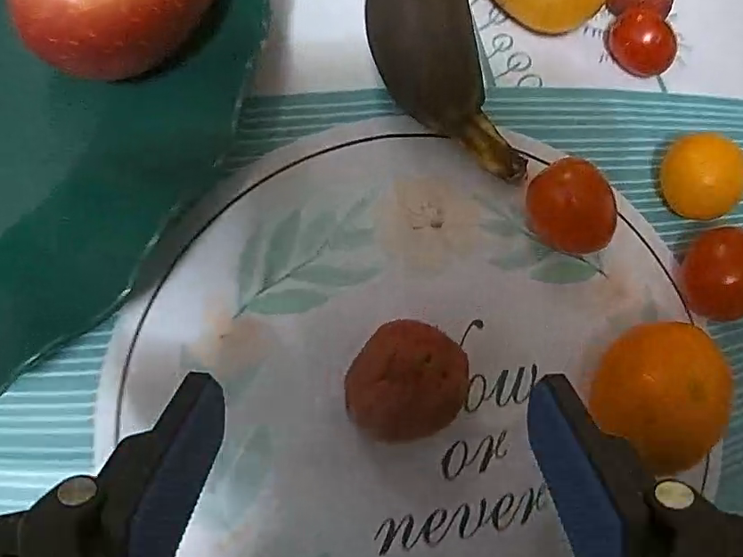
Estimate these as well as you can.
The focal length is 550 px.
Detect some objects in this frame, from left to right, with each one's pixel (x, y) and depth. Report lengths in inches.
red cherry tomato: [571, 208], 5.9 in
red cherry tomato: [640, 42], 7.1 in
orange fruit: [665, 389], 5.0 in

